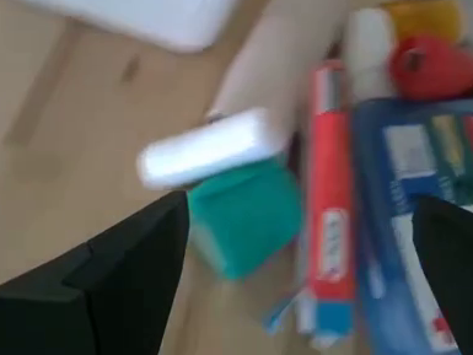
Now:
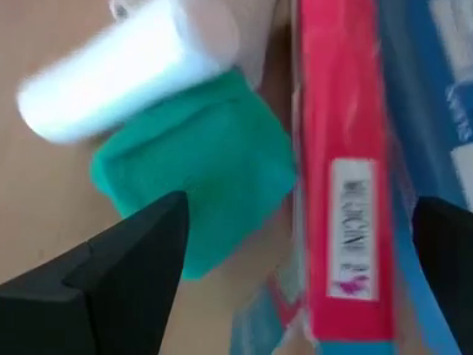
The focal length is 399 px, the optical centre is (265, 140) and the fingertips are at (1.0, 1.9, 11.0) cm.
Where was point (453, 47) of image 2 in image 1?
[398, 157]
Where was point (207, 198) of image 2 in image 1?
[250, 227]
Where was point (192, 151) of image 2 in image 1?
[247, 199]
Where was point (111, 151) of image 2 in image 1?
[198, 194]
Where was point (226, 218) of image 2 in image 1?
[261, 241]
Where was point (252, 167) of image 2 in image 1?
[279, 213]
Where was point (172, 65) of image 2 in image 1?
[245, 150]
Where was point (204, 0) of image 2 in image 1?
[269, 119]
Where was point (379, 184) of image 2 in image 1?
[350, 224]
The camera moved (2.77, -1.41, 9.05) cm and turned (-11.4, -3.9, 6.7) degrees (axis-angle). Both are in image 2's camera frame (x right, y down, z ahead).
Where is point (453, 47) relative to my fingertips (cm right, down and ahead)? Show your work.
Same point in image 1: (398, 157)
Lens distortion: small
Corrected for the turn = (398, 157) rotated by (11.4, 3.9, -6.7) degrees = (428, 59)
Parallax in x = 428 - 453 = -25 px
Pixels from centre = 428 - 265 = 163 px
Depth = (focal length · move right - pixels from centre · move ahead) / parallax = (399 · 2.77 - 163 · 9.05) / (-25) = (1105.23 - 1475.15) / (-25) = -369.92 / (-25) = 14.8 cm
Right of the camera = (x - centre x) · depth / focal length = (453 - 265) · 14.8 / 399 = 7.0 cm
Down from the camera = (y - centre y) · depth / focal length = (47 - 140) · 14.8 / 399 = -3.4 cm
From the fingertips = (right, down, depth) - fingertips = (7.0, -3.4, 14.8) - (1.0, 1.9, 11.0) = (6.0, -5.3, 3.8) cm
Between the fingers? no
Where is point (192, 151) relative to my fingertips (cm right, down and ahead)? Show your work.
Same point in image 1: (247, 199)
Lens distortion: small
Corrected for the turn = (247, 199) rotated by (11.4, 3.9, -6.7) degrees = (277, 119)
Parallax in x = 277 - 192 = 85 px
Pixels from centre = 277 - 265 = 12 px
Depth = (focal length · move right - pixels from centre · move ahead) / parallax = (399 · 2.77 - 12 · 9.05) / 85 = (1105.23 - 108.6) / 85 = 996.63 / 85 = 11.7 cm
Right of the camera = (x - centre x) · depth / focal length = (192 - 265) · 11.7 / 399 = -2.1 cm
Down from the camera = (y - centre y) · depth / focal length = (151 - 140) · 11.7 / 399 = 0.3 cm
From the fingertips = (right, down, depth) - fingertips = (-2.1, 0.3, 11.7) - (1.0, 1.9, 11.0) = (-3.1, -1.6, 0.7) cm
Between the fingers? maybe
